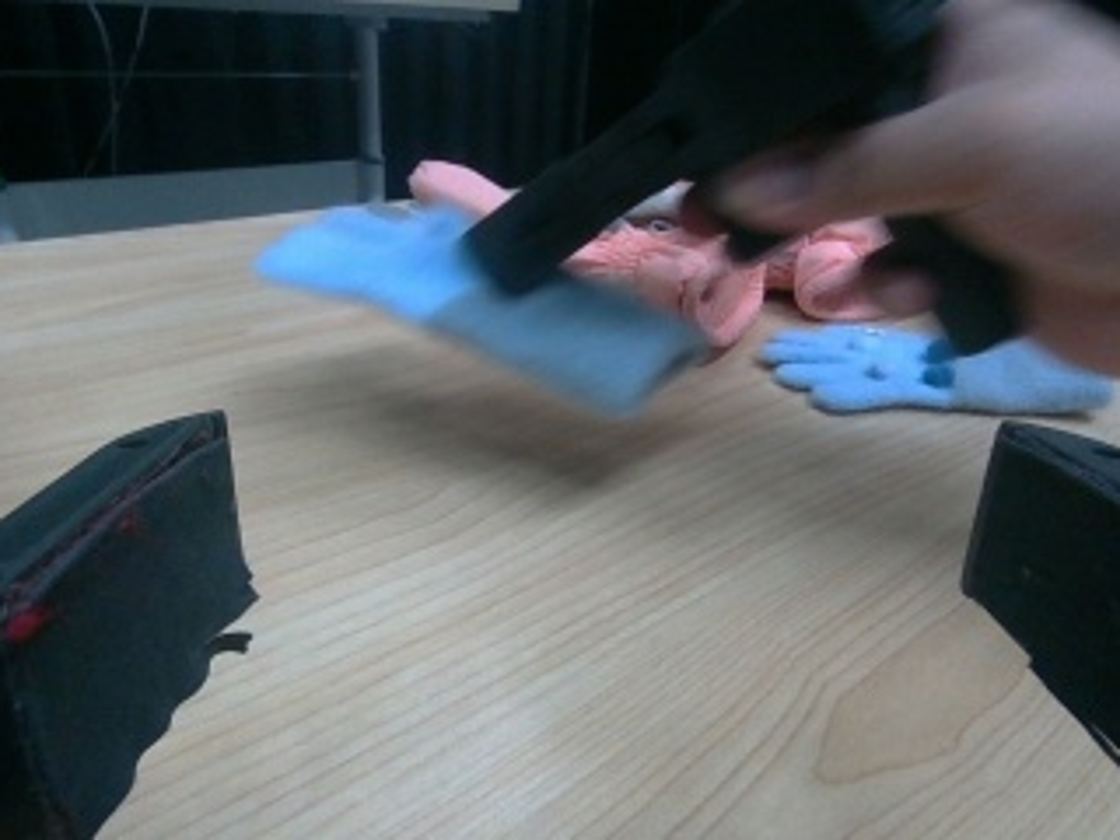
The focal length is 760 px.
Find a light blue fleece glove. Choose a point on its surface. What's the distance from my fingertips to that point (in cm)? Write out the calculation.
Where the fingertips would meet: pixel (596, 471), depth ≈ 11.4 cm
Light blue fleece glove: pixel (600, 348), depth ≈ 22.7 cm
Forward = object depth - fingertip depth = 22.7 - 11.4 = 11.3 cm
Right of the fingertips ≈ 1.1 cm
Down from the fingertips ≈ -2.9 cm
Total distance = √(forward² + right² + down²) = √(11.3² + 1.1² + (-2.9)²) = 11.7 cm
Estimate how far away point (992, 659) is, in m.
0.185
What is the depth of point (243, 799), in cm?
14.2
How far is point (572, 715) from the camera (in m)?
0.164
